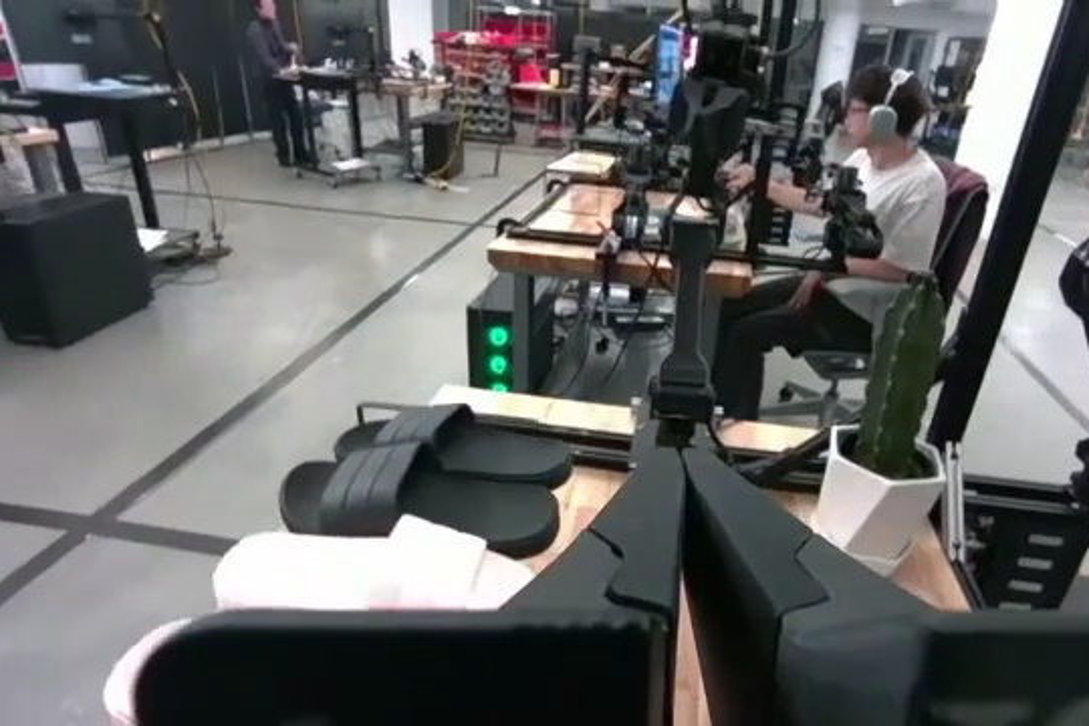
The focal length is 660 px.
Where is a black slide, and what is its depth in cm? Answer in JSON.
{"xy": [341, 501], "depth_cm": 56.3}
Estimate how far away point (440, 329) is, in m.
3.46
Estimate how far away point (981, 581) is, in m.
0.98
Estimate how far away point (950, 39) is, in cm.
492.0
